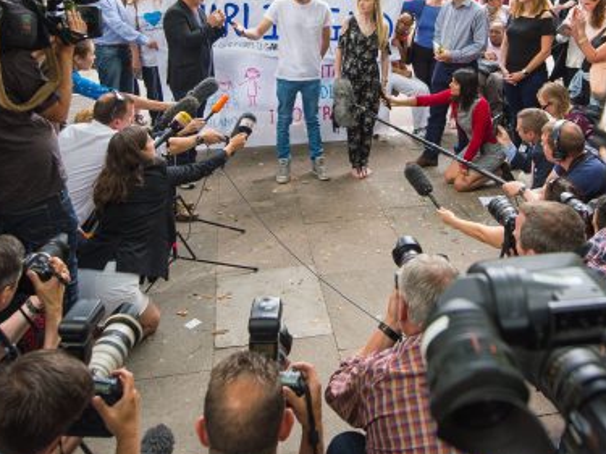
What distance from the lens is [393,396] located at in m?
2.36

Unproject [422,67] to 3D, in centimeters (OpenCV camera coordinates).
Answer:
(137, -184, 791)

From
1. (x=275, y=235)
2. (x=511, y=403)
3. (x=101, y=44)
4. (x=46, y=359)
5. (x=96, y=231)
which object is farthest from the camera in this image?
(x=101, y=44)

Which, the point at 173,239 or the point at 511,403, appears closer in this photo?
the point at 511,403

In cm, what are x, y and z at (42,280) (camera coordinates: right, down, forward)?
(-108, 22, 293)

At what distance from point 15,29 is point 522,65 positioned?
5168 millimetres

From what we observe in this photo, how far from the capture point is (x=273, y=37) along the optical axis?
24.8 ft

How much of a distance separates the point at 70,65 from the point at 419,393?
2.54 meters

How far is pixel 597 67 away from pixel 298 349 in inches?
152

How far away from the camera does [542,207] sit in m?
2.95

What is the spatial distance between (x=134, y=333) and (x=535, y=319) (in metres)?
1.65

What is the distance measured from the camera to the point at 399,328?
282cm

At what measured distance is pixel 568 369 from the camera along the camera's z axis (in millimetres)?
1250

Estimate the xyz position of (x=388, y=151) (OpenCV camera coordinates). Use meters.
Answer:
(0.96, -0.85, 7.75)

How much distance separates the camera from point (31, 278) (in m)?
2.91

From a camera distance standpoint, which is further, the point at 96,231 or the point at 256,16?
the point at 256,16

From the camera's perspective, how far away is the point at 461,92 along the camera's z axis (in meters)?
6.42

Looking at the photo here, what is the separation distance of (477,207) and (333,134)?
233 cm

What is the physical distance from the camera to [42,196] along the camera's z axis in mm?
3634

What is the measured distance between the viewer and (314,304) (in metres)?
4.77

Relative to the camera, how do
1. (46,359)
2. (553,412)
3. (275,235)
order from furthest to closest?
(275,235)
(553,412)
(46,359)

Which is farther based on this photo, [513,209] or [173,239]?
[173,239]

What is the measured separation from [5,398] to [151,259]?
7.48 feet
